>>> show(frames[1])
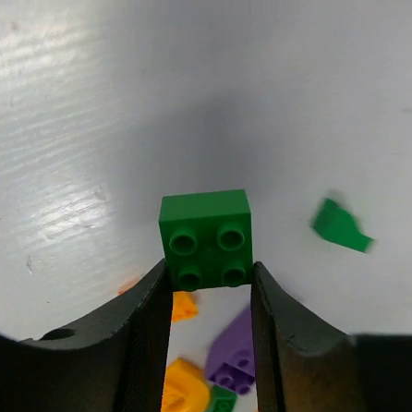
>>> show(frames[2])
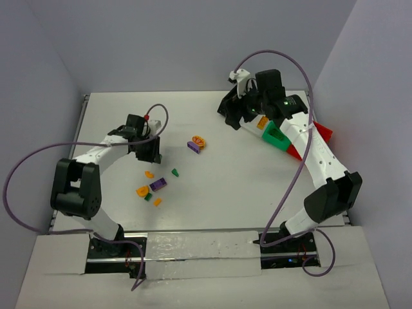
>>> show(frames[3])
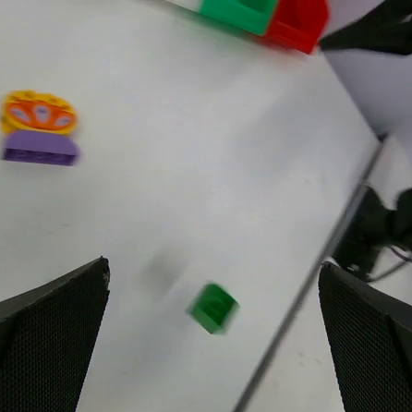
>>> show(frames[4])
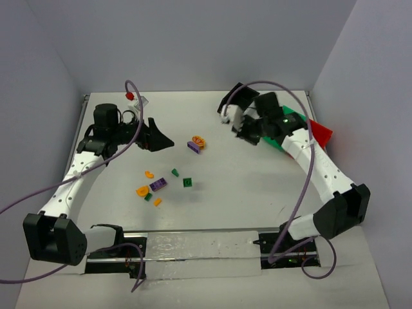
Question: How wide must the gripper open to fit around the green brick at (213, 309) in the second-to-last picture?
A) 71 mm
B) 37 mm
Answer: B

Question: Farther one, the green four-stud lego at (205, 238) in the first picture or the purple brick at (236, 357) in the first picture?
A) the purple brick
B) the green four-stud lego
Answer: A

